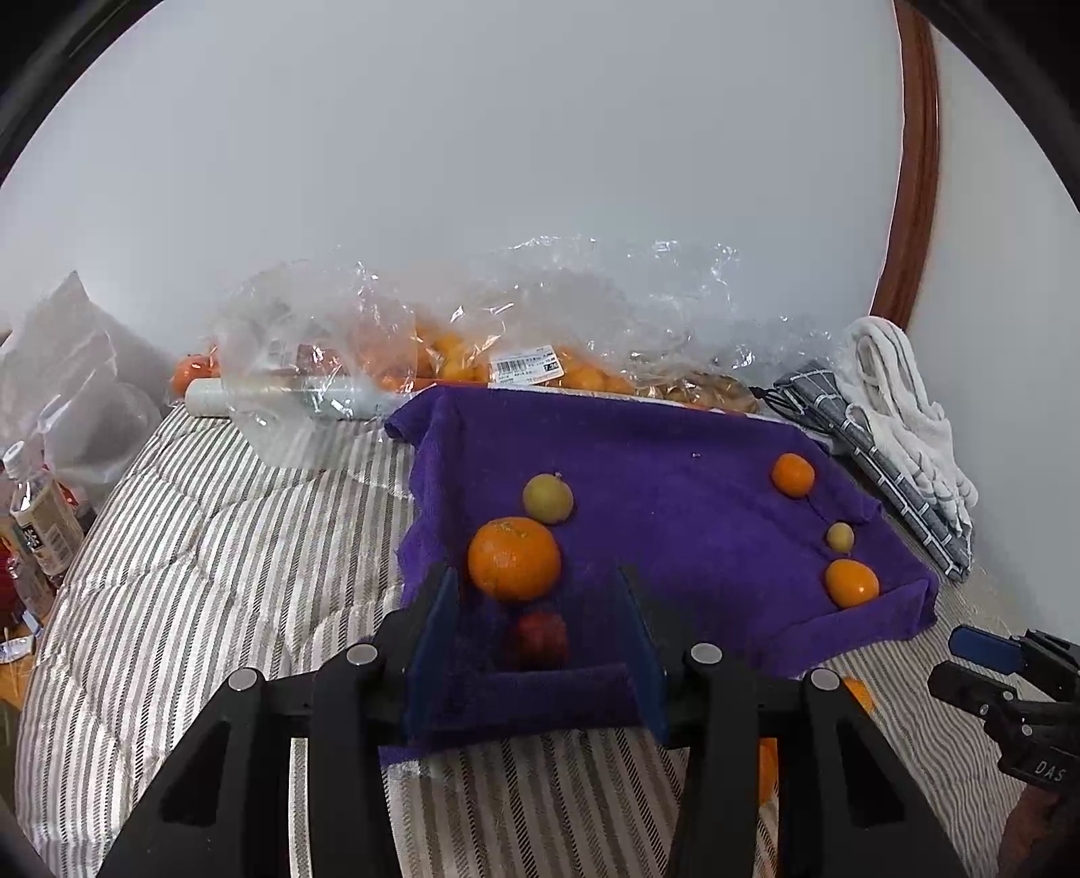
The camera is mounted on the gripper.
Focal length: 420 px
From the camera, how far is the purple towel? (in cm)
27.0 centimeters.
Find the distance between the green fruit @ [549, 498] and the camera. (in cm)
21.7 centimeters.
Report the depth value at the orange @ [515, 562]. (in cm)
17.0 centimeters.
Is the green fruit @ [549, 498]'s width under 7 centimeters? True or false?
True.
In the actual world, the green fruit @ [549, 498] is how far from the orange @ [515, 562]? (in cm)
5.5 centimeters.
